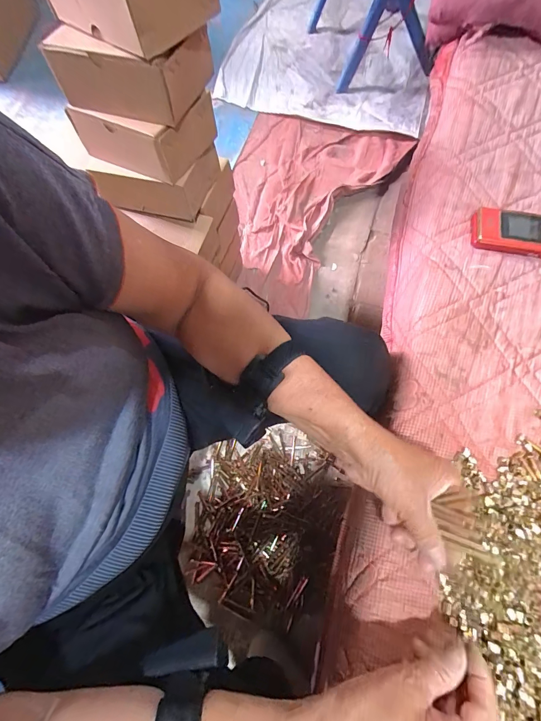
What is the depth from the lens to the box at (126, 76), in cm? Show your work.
Opposite edges: (46, 61), (213, 66)
True span across the view ≈ 22.9 cm
Span in pixels = sqrt((213 - 46)^2 + (66 - 61)^2) = 167 px
Focal length ≈ 350 px
Depth = focal length * true span / span in pixels = 350 * 22.9 / 167 = 48.0 cm
